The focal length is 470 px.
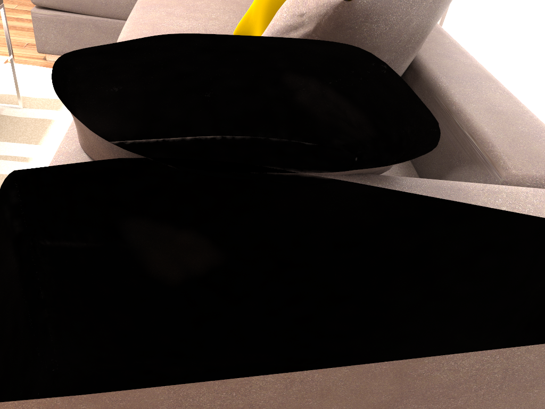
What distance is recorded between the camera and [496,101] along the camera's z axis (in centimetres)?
129

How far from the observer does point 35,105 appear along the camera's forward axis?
7.77ft

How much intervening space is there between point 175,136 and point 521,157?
833 millimetres

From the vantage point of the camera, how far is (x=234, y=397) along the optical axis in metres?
0.91

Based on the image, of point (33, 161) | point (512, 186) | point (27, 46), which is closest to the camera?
point (512, 186)

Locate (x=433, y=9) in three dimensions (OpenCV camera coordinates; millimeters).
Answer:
(398, -482, 1166)

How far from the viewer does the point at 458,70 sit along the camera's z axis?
56.7 inches

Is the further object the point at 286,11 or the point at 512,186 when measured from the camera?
the point at 286,11

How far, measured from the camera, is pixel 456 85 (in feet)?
4.39

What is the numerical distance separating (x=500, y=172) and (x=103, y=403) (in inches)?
36.5

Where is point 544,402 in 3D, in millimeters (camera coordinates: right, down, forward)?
(579, 421, 1005)

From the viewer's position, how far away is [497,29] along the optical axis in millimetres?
1899

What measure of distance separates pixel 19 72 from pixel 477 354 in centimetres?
269

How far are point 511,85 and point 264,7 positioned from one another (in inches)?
38.4

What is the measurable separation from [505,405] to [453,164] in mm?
559

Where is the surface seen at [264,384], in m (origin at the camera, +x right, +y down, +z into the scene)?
(-0.01, 0.34, 0.89)

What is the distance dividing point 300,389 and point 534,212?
1.81 ft

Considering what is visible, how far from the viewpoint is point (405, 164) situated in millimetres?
1350

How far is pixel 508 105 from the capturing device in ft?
4.18

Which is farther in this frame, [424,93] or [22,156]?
[22,156]

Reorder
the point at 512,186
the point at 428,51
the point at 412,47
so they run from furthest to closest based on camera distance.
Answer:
the point at 428,51 > the point at 412,47 > the point at 512,186

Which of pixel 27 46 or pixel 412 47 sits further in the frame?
pixel 27 46

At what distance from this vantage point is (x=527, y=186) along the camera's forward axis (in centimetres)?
99
